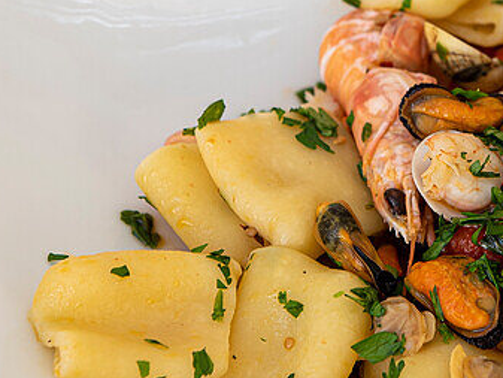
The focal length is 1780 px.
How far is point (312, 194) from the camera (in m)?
0.444
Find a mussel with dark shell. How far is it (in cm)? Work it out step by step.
Position in the image: (352, 247)
Edge pixels: (320, 208), (391, 295)
Apparent size = sqrt((391 - 320)**2 + (295 - 208)**2) = 112 px
Actual size ~ 2.8 cm
Distance = focal length * actual size / apparent size = 1780 * 2.8 / 112 = 44.5 cm
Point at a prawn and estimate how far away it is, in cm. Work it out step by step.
Position in the image: (375, 102)
Edge pixels: (364, 11), (411, 247)
Apparent size = sqrt((411 - 364)**2 + (247 - 11)**2) = 241 px
Actual size ~ 6.2 cm
Distance = focal length * actual size / apparent size = 1780 * 6.2 / 241 = 45.8 cm
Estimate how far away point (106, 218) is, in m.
0.446
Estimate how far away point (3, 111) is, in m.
0.447
